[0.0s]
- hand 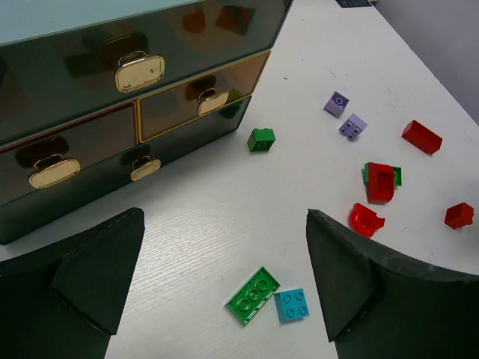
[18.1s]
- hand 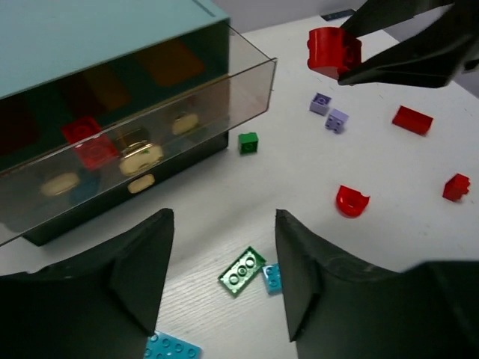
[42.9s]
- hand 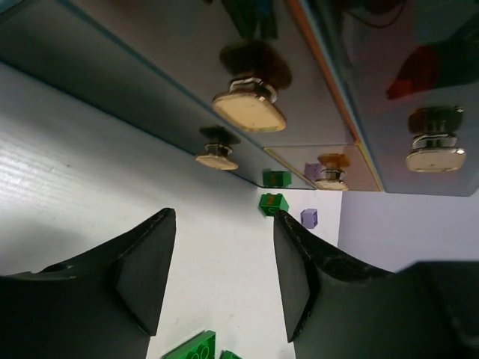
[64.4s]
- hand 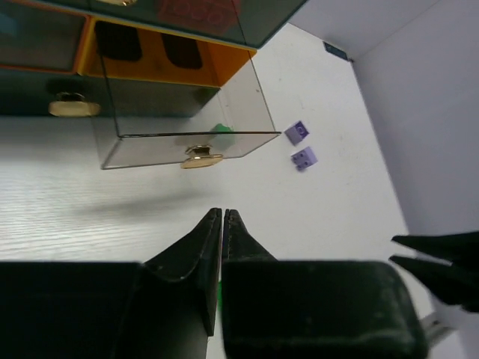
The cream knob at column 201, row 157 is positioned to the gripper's left.
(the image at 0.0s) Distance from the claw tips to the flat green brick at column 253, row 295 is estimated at 0.233 m.
